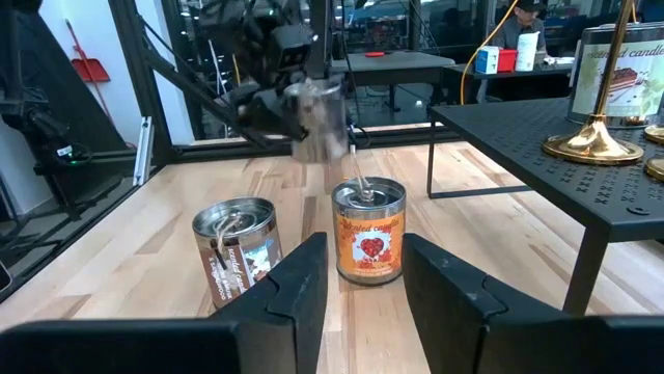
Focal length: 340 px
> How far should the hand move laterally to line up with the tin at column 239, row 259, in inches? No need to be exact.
4 left
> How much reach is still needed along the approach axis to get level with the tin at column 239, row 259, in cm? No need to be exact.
15
